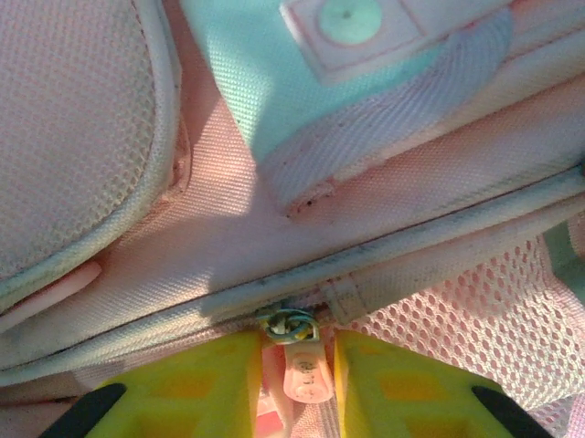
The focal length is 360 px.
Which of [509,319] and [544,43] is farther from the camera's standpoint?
[509,319]

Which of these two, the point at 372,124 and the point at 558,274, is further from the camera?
the point at 558,274

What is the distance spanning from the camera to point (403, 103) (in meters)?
0.07

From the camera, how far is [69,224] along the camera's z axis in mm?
79

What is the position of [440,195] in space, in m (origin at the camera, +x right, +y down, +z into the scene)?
(0.032, -0.005, 0.077)

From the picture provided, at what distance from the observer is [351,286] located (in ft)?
0.27

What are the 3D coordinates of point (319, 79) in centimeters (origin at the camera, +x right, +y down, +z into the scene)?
(0.6, -3.0, 7.7)

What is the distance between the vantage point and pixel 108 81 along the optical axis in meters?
0.08

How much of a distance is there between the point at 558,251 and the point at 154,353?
0.354 ft

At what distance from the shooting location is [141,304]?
0.08 m

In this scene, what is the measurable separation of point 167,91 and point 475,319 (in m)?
0.10

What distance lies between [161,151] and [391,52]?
0.05 meters

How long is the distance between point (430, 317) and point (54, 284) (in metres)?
0.09

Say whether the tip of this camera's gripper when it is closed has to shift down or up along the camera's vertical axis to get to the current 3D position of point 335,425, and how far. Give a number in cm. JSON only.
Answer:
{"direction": "down", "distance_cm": 2.8}

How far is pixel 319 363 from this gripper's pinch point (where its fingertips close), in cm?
0.9

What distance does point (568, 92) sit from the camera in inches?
2.98

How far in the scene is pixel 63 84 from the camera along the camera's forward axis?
0.08 m

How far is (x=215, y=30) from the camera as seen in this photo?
0.08 m

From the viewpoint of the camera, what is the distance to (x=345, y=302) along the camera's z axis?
82 mm

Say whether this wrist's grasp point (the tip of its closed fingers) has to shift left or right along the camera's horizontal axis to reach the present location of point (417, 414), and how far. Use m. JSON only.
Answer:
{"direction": "right", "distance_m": 0.019}

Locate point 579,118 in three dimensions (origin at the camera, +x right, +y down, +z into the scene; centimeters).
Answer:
(6.1, -2.1, 7.5)

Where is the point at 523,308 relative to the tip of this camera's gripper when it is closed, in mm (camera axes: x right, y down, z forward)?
(60, -10, 1)

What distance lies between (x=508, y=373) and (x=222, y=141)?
9.8 centimetres

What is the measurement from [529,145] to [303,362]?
7.1cm

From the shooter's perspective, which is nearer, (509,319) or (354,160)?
(354,160)
